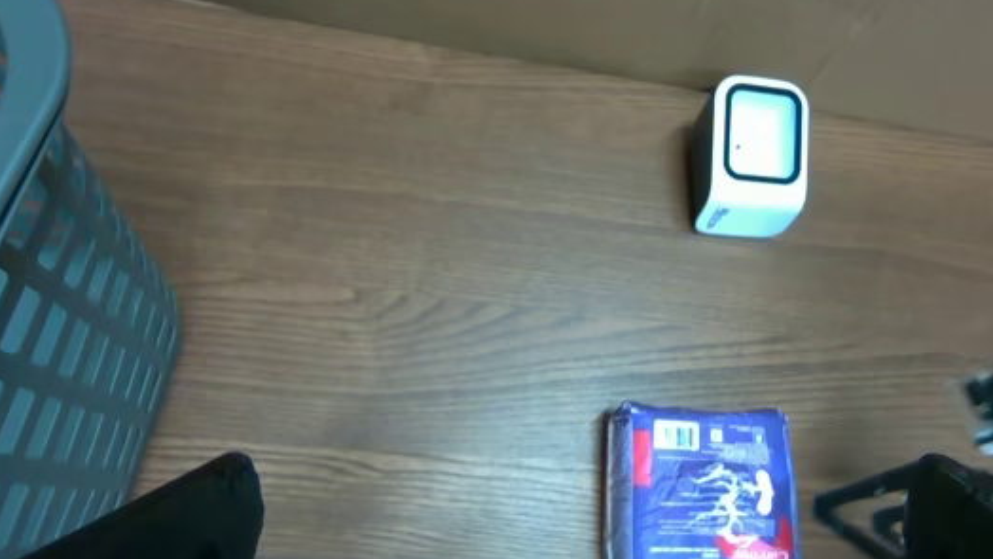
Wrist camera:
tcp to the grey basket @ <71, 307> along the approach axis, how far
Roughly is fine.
18 centimeters.
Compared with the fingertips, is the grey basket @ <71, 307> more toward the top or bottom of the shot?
Top.
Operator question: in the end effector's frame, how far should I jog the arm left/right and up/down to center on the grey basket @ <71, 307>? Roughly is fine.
24 centimeters left / 7 centimeters down.
